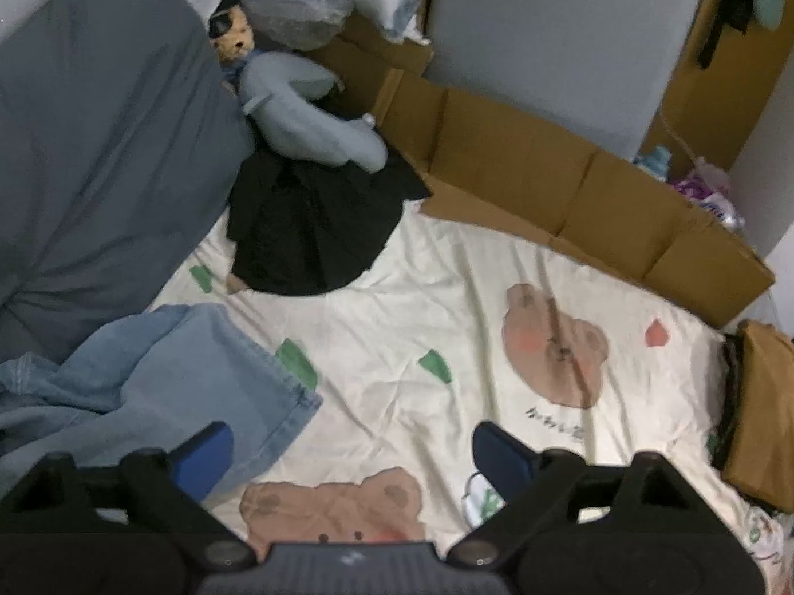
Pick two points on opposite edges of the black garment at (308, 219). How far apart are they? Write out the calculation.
Actual size ≈ 23.8 cm
Edge pixels: (230, 214), (394, 226)
Apparent size = √((394 − 230)² + (226 − 214)²) = 164 px
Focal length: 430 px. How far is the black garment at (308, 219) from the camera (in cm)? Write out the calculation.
Depth = focal length × actual size ÷ apparent size = 430 × 23.8 ÷ 164 = 62.4 cm
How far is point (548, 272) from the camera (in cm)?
64.8
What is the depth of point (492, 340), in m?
0.566
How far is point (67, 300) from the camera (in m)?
0.422
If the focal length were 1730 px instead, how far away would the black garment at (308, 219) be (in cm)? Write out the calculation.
Depth = focal length × actual size ÷ apparent size = 1730 × 23.8 ÷ 164 = 251.1 cm
